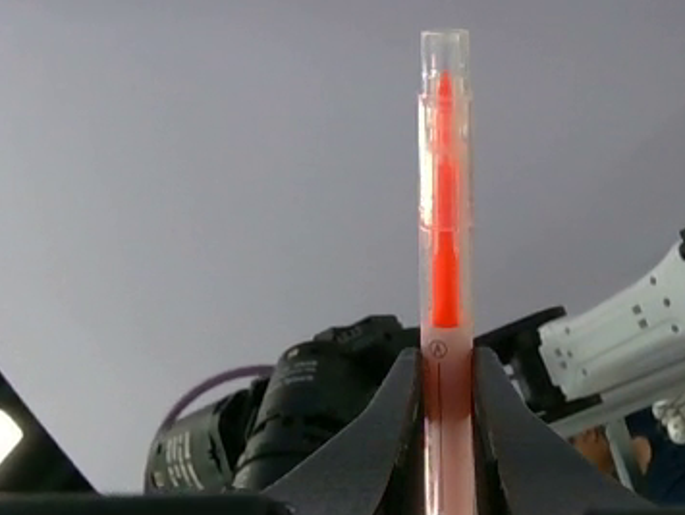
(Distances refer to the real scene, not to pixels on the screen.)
distance from point <203, 78> to point <145, 74>	2.2 in
point <145, 74> camera distance	29.6 in
measured depth of point <595, 128>	27.4 in
point <595, 128> → point <66, 155> length	20.6 in
point <20, 120> camera range	31.3 in
point <572, 10> vs point <66, 155> nearer camera	point <572, 10>
depth of point <91, 398>	36.6 in
